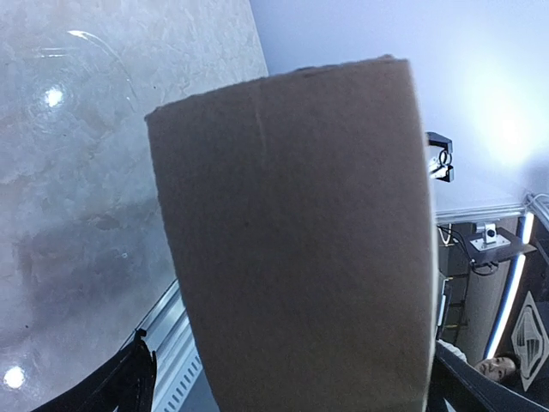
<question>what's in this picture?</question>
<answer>a plain brown piece of cardboard, maybe a box, held up close to the camera, with a shiny pale surface and some equipment behind it.</answer>
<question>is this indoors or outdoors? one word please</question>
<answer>indoors</answer>
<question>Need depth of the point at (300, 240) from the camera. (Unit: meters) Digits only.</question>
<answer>0.070</answer>
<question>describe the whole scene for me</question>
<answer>a plain brown cardboard object fills the middle of the view, with dark gripper parts at the bottom edge. to the left is a glossy, marbled pale surface reflecting some lights, and a metal rail runs along near the bottom. on the right there's a pale wall, some mounted equipment, a bright strip light and part of a person's face near the corner.</answer>
